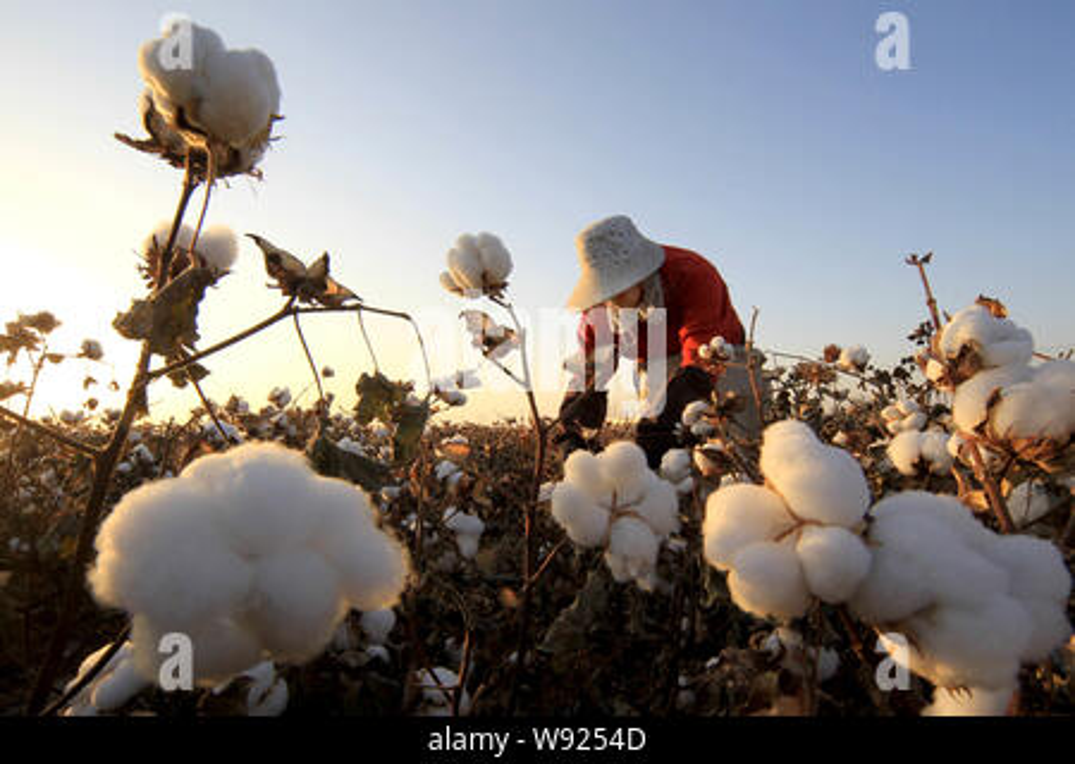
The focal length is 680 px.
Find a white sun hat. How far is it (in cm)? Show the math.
Pixel: (612, 261)
Opposite edges: (567, 304), (639, 232)
Span in the image = √((639 - 567)² + (304 - 232)²) = 102 px
Physical span ≈ 28.7 cm
Distance = focal length × physical span / span in the image = 680 × 28.7 / 102 = 191.3 cm
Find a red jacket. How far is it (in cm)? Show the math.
Pixel: (682, 309)
Opposite edges: (579, 337), (729, 297)
Span in the image = √((729 - 579)² + (337 - 297)²) = 155 px
Physical span ≈ 47.4 cm
Distance = focal length × physical span / span in the image = 680 × 47.4 / 155 = 207.9 cm
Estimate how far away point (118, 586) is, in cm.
48.3
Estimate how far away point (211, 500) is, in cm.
49.1
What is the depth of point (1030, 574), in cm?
50.1
